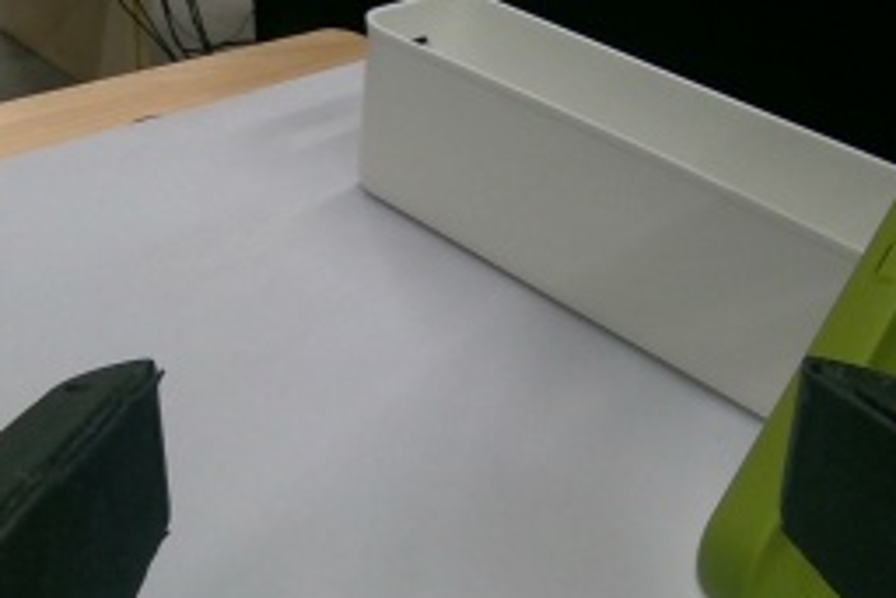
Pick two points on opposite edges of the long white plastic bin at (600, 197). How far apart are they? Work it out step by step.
Physical size ≈ 12.7 cm
Edge pixels: (540, 289), (651, 67)
Size in pixels = sqrt((651 - 540)^2 + (289 - 67)^2) = 248 px
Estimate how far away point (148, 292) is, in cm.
34.0
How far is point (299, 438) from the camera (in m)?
0.291
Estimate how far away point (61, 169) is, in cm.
40.0
